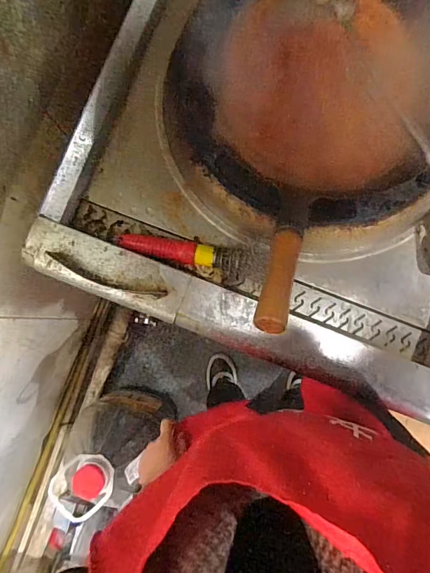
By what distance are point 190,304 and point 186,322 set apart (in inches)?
1.18

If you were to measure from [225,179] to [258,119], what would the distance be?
0.322 feet

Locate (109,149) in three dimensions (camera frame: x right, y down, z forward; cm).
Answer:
(-18.3, -23.9, 71.4)

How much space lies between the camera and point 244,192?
2.052 feet

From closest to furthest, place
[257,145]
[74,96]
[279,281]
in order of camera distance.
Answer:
[279,281] → [257,145] → [74,96]

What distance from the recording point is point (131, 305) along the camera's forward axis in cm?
65.1

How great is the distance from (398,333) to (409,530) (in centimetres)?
47.6

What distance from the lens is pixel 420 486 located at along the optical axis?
272 millimetres

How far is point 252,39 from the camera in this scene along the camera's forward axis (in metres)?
0.58

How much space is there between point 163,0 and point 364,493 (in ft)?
2.64

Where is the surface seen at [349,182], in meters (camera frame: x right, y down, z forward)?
(0.193, -0.149, 0.586)

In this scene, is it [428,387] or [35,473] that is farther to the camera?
[35,473]

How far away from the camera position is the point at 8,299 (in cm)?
87.7

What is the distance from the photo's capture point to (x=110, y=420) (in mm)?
1052

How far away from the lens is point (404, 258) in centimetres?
67.7

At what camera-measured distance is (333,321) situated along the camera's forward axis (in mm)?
678

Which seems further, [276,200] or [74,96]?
[74,96]

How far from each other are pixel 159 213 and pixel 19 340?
1.750ft

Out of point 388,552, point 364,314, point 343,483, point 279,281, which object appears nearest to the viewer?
point 388,552

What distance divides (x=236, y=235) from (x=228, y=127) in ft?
0.56

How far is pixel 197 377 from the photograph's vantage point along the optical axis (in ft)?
4.76

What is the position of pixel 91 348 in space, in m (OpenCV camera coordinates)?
(-0.427, 0.213, 1.445)

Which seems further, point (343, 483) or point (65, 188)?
point (65, 188)
